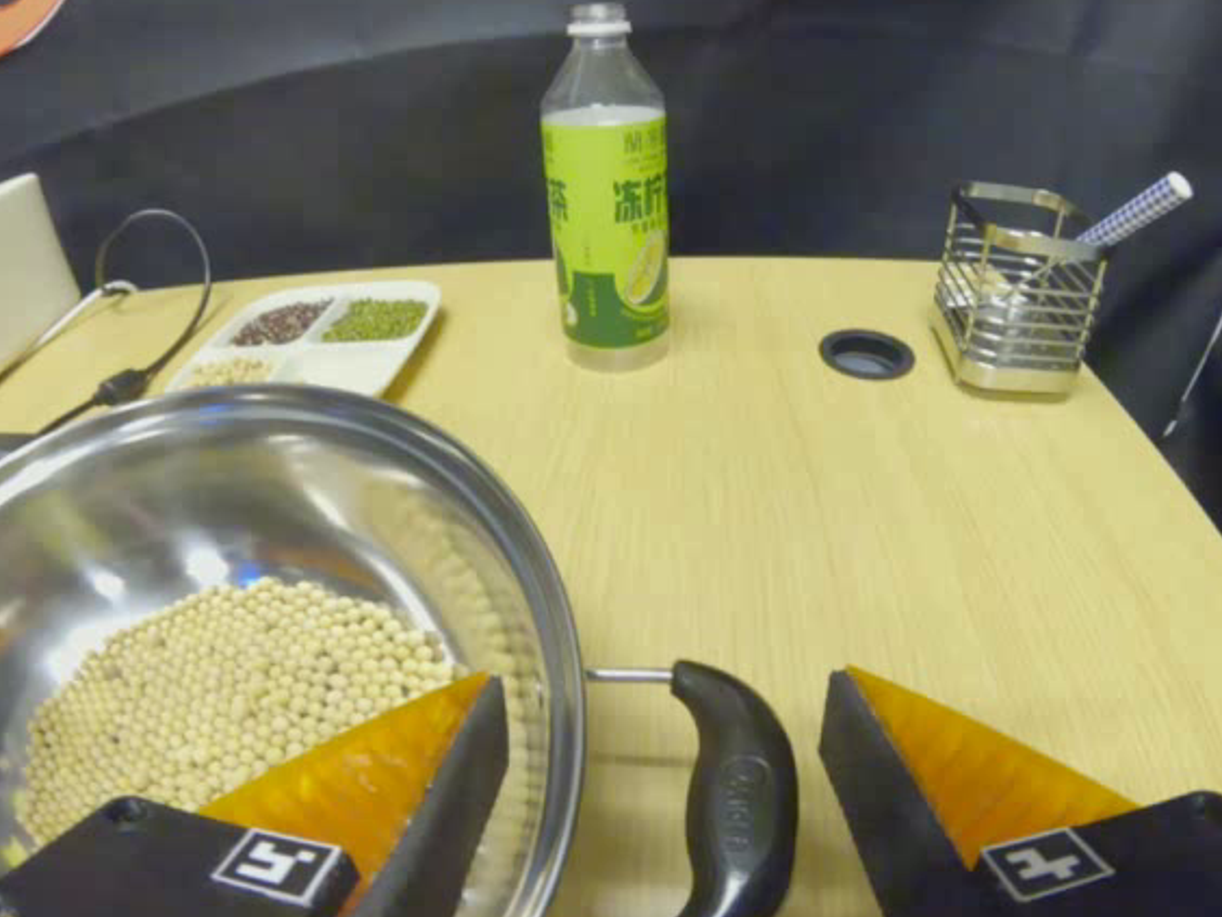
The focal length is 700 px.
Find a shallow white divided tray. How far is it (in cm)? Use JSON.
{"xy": [356, 367], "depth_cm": 37.3}
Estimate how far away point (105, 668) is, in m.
0.190
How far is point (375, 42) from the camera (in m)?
0.503
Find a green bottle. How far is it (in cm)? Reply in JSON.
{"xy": [607, 118], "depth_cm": 30.5}
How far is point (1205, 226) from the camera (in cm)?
55.7
